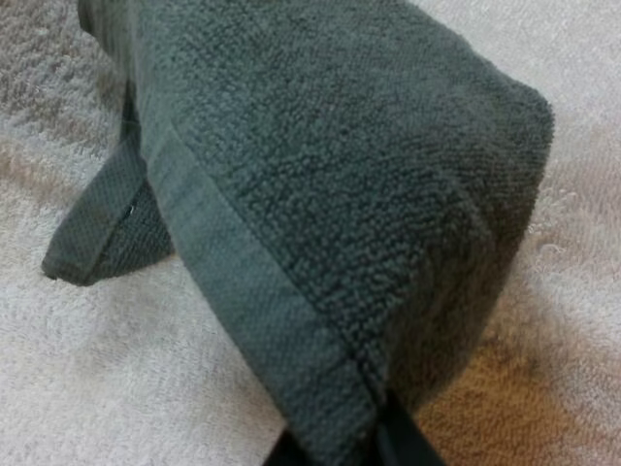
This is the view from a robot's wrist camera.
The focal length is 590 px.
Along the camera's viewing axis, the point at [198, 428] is 0.252 meters out.
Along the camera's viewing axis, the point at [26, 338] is 0.257 meters out.
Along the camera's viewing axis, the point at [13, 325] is 0.257 meters out.
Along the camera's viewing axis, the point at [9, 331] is 0.257 meters out.
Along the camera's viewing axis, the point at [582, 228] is 0.247 meters out.
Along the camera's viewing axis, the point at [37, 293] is 0.257 meters out.
